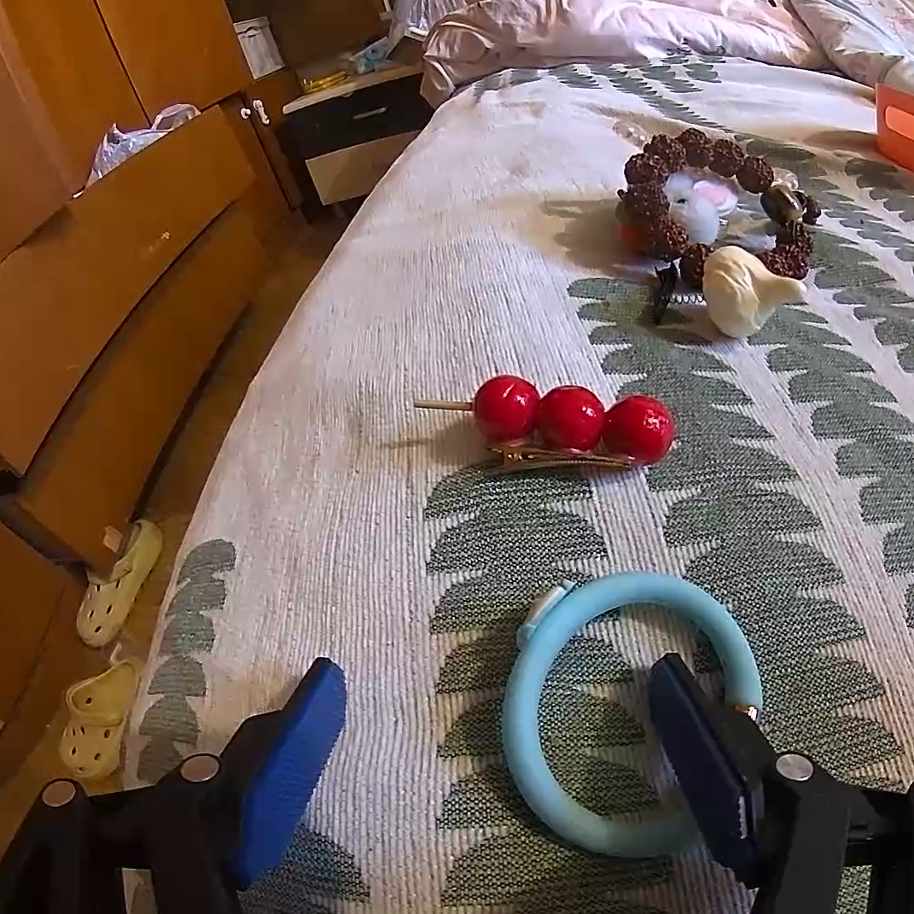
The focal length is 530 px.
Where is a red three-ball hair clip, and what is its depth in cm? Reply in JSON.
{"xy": [528, 428], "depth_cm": 13.8}
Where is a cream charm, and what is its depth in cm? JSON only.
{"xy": [742, 290], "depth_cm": 15.2}
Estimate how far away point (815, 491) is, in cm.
13.0
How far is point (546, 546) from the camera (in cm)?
13.4
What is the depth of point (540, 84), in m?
0.487
